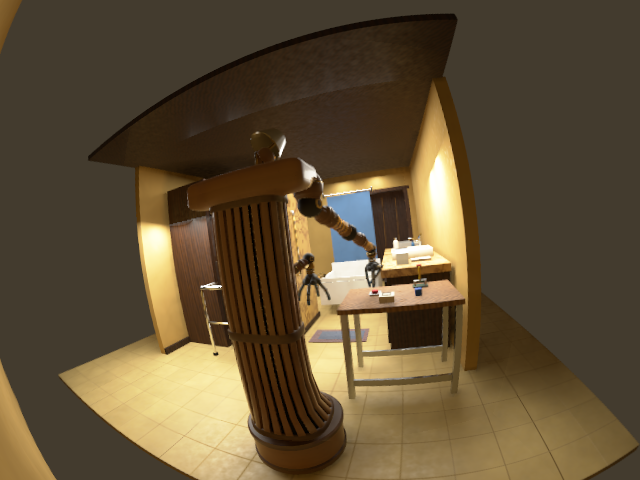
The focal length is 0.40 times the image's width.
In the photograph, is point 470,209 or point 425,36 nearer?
point 425,36

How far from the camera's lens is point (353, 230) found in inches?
63.00

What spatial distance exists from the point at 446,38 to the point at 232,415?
3.173 metres

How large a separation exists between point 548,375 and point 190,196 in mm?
2814

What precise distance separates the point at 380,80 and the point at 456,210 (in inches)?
49.30

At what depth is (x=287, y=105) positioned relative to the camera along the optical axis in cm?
209.8

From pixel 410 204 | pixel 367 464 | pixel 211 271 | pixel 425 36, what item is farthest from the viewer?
pixel 410 204

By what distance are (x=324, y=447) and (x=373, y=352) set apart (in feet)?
4.105

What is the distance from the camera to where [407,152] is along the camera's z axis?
159.91 inches

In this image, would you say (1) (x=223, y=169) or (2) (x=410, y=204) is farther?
(2) (x=410, y=204)

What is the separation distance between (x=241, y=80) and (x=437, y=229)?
2.657m

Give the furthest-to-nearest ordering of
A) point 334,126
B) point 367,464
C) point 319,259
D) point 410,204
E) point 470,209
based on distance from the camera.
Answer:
point 319,259 > point 410,204 > point 334,126 > point 470,209 > point 367,464

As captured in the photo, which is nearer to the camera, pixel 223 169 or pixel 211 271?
pixel 211 271

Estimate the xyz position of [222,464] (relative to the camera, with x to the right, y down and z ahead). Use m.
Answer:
(-0.612, 1.408, 1.086)

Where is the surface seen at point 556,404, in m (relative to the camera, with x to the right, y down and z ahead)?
(1.630, 1.133, 0.950)

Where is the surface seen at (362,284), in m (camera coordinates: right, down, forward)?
(0.654, 0.685, 3.866)

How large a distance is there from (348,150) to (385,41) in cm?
245.0

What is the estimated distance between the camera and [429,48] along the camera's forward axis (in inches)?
51.83

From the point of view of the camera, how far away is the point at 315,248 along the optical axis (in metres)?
5.852

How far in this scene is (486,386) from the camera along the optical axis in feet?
4.888

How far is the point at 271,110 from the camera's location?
214.7 centimetres

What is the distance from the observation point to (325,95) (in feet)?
6.545

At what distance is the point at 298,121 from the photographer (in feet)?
8.157
